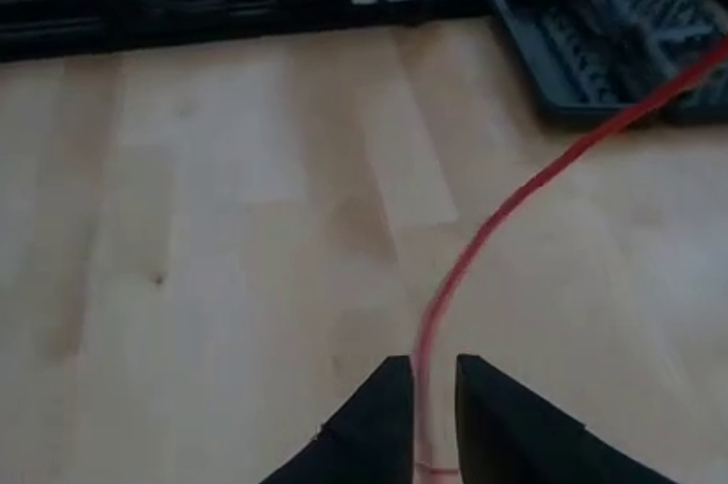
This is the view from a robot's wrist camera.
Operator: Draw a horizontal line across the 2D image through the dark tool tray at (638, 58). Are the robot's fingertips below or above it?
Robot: The robot's fingertips appear below the dark tool tray at (638, 58) in the 2D image.
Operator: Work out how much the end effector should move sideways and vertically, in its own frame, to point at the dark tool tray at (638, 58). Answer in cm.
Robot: The gripper should go 18 cm right and 6 cm up.
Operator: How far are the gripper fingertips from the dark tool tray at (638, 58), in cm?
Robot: It measures 41 cm.
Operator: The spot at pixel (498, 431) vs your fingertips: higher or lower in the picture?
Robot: In the picture, the spot at pixel (498, 431) appears lower than the fingertips.
